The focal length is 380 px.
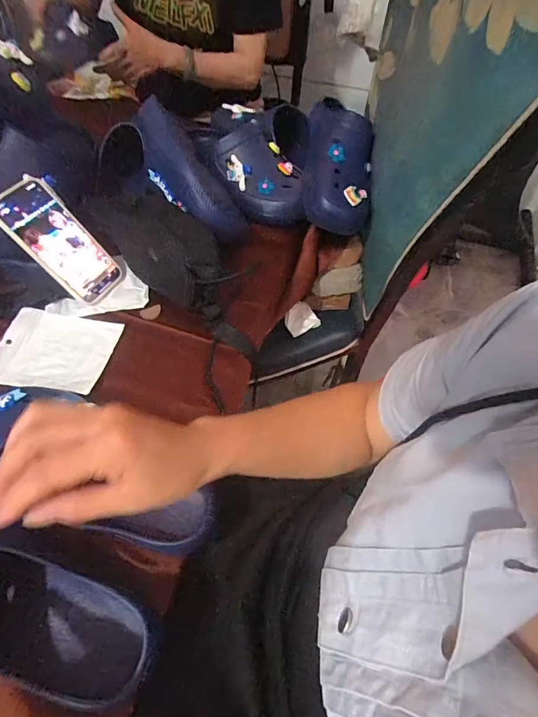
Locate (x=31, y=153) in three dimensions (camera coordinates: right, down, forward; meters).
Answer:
(-0.323, -0.278, 0.524)

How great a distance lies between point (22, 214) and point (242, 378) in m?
0.36

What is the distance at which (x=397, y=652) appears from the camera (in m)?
0.22

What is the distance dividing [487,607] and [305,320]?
62.6 cm

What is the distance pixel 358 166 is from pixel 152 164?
0.34 m

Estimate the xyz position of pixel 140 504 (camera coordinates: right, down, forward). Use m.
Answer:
(-0.085, 0.097, 0.252)

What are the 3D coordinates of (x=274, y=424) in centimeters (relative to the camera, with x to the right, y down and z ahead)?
(0.5, 6.2, 35.6)

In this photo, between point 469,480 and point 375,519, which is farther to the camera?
point 375,519

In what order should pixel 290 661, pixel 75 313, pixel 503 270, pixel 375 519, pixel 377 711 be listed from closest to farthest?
pixel 377 711
pixel 375 519
pixel 290 661
pixel 75 313
pixel 503 270

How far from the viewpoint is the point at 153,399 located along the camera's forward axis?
0.49 metres

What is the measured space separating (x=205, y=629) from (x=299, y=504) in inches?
6.13

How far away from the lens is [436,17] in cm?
43.4

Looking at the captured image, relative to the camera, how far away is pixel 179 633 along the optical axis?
14.69 inches

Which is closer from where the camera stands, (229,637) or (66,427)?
(66,427)

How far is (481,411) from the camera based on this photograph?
0.734 feet

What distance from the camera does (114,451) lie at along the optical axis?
0.774 ft

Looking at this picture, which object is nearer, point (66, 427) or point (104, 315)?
point (66, 427)

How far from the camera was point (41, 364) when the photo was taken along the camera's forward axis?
0.50 m

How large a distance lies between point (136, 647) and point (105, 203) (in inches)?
22.55

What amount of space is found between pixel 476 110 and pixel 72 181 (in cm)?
54.4

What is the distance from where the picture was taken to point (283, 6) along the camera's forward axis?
1.07 meters

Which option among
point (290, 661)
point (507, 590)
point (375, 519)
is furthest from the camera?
point (290, 661)

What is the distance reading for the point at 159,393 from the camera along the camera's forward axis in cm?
49.1
